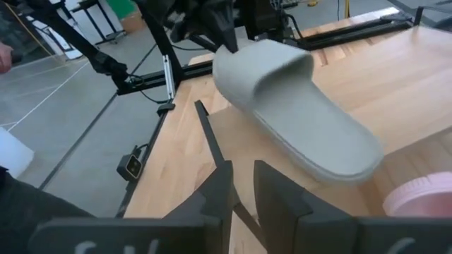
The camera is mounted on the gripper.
<question>To get the pink slide at (421, 198) more centred, should the arm rotate the camera a bit left?
[a] no
[b] yes</question>
<answer>[a]</answer>
<question>Scanning the photo bottom row first and moving up, which gets encountered later, the pink slide at (421, 198) or the grey slide at (322, 140)?
[a] the grey slide
[b] the pink slide</question>
<answer>[a]</answer>
<question>If y increases upward from the bottom of the image, is the y of the grey slide at (322, 140) minus the y of the pink slide at (421, 198) positive or negative?
[a] negative
[b] positive</question>
<answer>[b]</answer>
<question>The gripper is over the grey slide at (322, 140) and must go to the pink slide at (421, 198). Which way across the image should it move, left or right?
[a] left
[b] right</question>
<answer>[b]</answer>
<question>Quick one, camera's view: which side of the grey slide at (322, 140) is farther from the gripper, left or right?
[a] left
[b] right</question>
<answer>[b]</answer>
